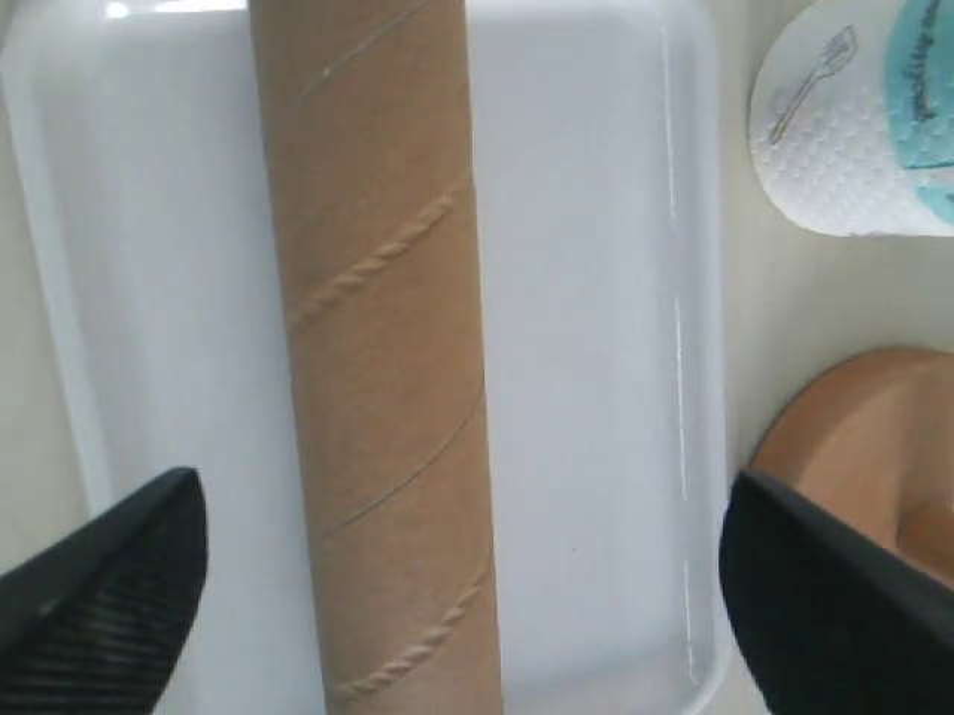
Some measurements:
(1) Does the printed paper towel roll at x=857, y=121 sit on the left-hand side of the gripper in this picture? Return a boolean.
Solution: false
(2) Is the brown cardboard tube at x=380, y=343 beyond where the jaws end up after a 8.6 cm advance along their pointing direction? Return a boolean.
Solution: false
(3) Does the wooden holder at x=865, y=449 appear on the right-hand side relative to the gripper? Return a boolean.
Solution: true
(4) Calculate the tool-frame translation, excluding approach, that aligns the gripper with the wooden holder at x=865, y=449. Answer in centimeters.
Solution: The gripper should go 13.5 cm to the right and 5.5 cm down.
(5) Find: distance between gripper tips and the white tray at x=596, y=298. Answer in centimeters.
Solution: About 13.4 cm from the white tray at x=596, y=298.
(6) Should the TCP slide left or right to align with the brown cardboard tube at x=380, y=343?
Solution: Left, judging by the image.
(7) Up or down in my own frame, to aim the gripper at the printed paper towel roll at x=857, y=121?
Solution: Move the gripper up.
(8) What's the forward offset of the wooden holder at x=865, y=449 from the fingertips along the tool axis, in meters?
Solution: I'd say 0.119 m.
